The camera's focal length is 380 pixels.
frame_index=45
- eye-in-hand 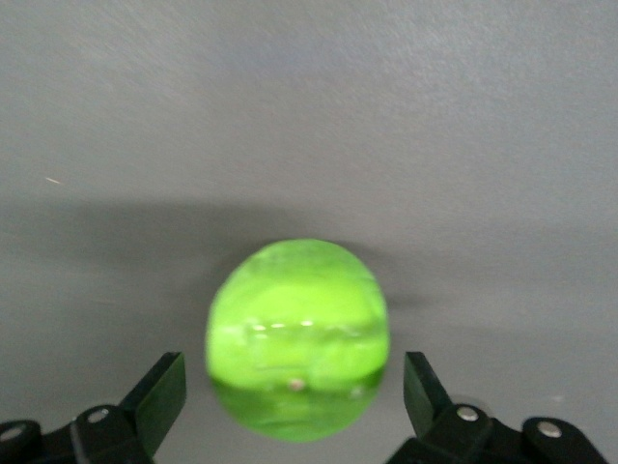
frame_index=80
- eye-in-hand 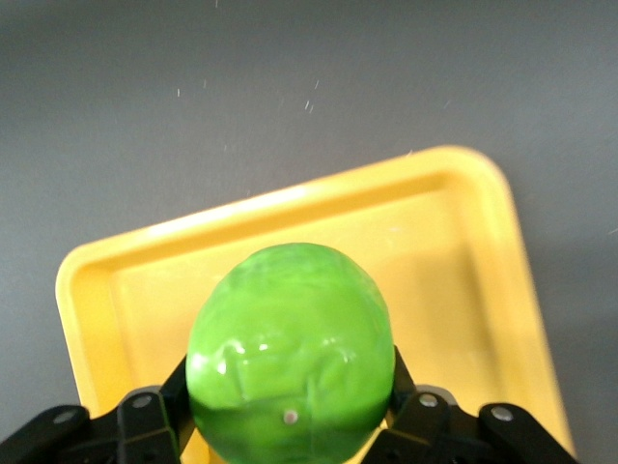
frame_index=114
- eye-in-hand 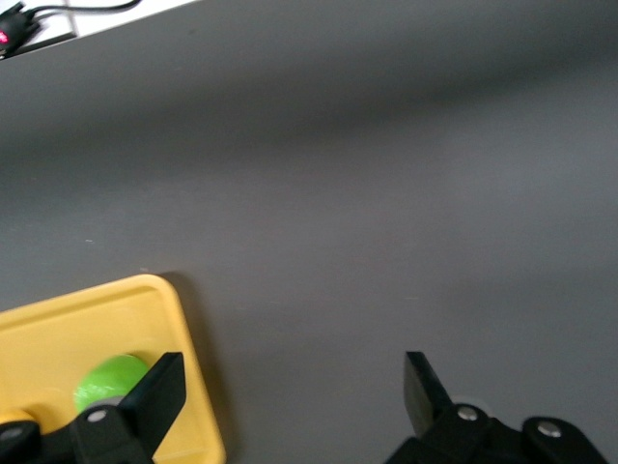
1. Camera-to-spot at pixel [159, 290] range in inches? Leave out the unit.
17.4
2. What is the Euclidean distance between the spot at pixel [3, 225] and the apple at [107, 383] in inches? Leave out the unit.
10.1
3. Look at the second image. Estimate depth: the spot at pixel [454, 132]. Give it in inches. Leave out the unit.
9.7
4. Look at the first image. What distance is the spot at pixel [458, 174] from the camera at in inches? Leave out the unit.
6.7
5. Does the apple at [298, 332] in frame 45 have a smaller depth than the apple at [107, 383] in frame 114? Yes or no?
Yes.
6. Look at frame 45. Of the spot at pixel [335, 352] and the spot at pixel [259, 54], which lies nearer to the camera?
spot at pixel [335, 352]
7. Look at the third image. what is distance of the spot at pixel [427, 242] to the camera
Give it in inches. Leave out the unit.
17.2
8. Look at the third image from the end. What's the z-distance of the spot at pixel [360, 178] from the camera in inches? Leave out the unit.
6.7
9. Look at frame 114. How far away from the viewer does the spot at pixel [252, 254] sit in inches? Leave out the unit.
17.9
